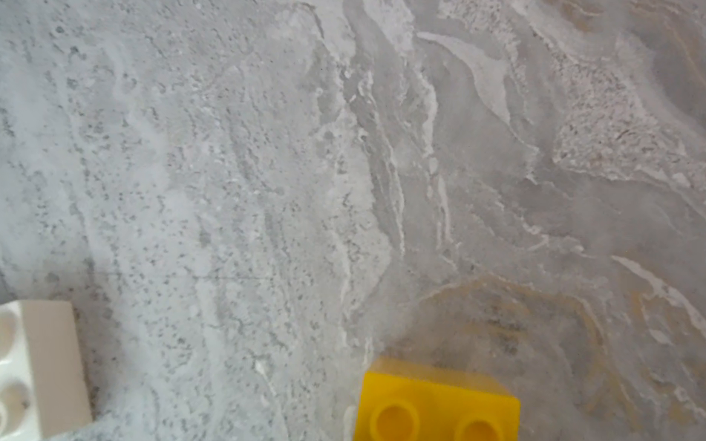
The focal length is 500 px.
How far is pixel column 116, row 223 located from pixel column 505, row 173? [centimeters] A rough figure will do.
Pixel column 505, row 173 lies at a distance from pixel column 116, row 223 of about 11cm.
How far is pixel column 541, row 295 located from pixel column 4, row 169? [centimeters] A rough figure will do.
Pixel column 4, row 169 lies at a distance from pixel column 541, row 295 of about 16cm.
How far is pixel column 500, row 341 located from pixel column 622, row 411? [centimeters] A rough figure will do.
Pixel column 622, row 411 lies at a distance from pixel column 500, row 341 of about 4cm.
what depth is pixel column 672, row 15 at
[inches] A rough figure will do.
Pixel column 672, row 15 is at a depth of 6in.
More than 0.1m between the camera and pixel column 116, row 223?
Yep.
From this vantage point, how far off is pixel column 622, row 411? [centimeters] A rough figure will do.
The depth of pixel column 622, row 411 is 13cm.
